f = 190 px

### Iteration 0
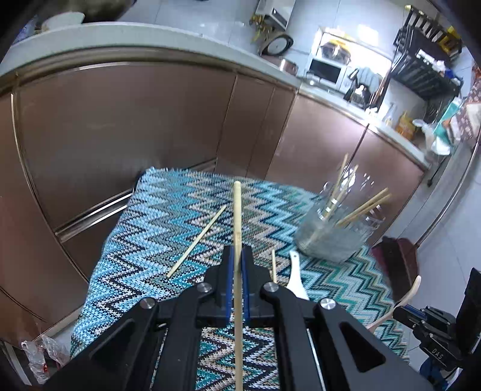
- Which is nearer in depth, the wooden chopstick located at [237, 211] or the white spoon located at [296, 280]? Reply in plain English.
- Of the wooden chopstick located at [237, 211] and the white spoon located at [296, 280], the one in front from the camera's view is the wooden chopstick.
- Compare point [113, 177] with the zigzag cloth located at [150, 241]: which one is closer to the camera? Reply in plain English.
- Weighing point [113, 177] against the zigzag cloth located at [150, 241] for camera distance, the nearer is the zigzag cloth located at [150, 241].

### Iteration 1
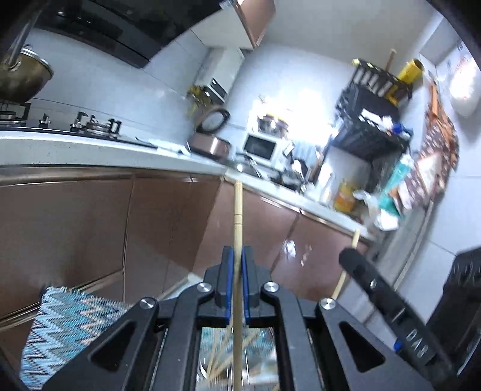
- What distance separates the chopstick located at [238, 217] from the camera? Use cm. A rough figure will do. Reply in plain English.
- Judging by eye, the chopstick located at [238, 217] is 13 cm from the camera.
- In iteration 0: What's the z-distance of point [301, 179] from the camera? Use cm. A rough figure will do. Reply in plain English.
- Point [301, 179] is at a depth of 113 cm.
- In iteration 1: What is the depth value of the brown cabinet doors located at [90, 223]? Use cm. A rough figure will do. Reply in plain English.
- The brown cabinet doors located at [90, 223] appear at a camera distance of 34 cm.
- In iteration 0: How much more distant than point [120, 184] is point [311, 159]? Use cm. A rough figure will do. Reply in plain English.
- With point [120, 184] set to zero depth, point [311, 159] sits at 66 cm.
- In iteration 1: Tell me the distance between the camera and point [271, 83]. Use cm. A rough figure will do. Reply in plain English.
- Point [271, 83] appears at a camera distance of 141 cm.
